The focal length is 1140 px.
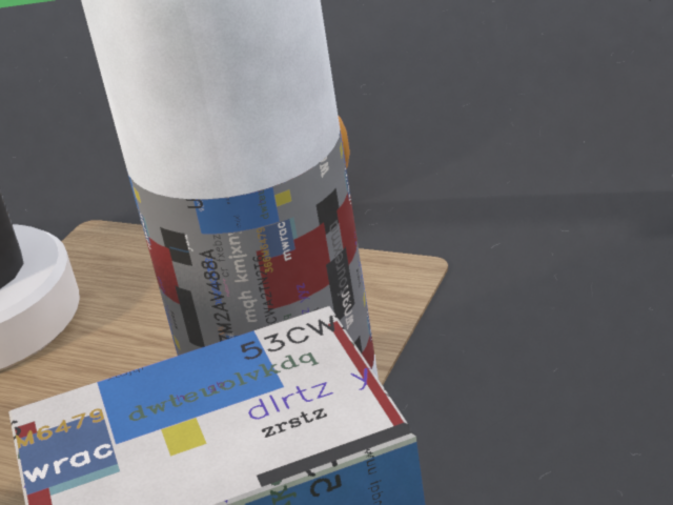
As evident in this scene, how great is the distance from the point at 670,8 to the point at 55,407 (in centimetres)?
73.3

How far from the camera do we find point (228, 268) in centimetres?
44.6

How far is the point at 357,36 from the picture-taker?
961 mm

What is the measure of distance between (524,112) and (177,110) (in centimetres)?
43.5

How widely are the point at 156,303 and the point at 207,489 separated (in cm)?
38.5

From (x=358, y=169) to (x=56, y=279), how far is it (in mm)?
225

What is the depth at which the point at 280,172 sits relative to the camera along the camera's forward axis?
0.429 m

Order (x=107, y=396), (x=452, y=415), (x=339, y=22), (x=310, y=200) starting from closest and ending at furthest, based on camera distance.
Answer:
(x=107, y=396) < (x=310, y=200) < (x=452, y=415) < (x=339, y=22)

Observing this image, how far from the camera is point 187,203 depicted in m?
0.433

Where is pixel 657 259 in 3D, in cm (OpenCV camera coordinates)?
(17.7, 0.4, 62.8)

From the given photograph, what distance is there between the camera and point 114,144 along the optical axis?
33.42 inches

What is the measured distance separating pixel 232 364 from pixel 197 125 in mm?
121

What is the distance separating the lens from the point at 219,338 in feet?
1.532

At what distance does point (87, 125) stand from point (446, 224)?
334 millimetres

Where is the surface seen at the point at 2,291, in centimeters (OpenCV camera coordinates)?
(-18.3, 2.2, 62.4)

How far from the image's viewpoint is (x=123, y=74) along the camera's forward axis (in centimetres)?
41.3

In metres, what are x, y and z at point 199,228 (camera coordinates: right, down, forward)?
(-0.053, -0.009, 0.438)

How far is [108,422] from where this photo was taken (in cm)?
30.8

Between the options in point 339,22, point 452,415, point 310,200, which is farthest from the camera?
point 339,22

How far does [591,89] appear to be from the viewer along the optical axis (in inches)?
32.06

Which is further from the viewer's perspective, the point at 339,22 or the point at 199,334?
the point at 339,22

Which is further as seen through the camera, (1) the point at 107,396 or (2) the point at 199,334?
(2) the point at 199,334

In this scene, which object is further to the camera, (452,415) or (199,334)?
(452,415)
